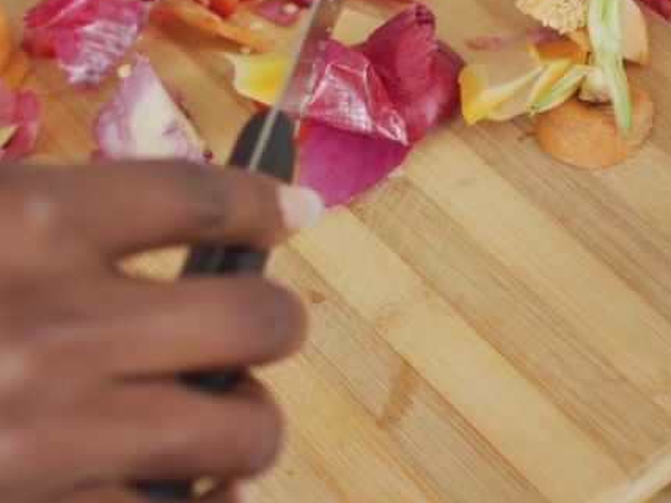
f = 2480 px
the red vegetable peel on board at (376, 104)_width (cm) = 4.3
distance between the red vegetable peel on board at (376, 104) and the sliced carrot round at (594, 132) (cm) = 7.8
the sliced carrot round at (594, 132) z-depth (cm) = 88.1
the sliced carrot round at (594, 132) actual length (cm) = 4.2
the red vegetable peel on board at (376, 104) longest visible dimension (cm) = 7.4
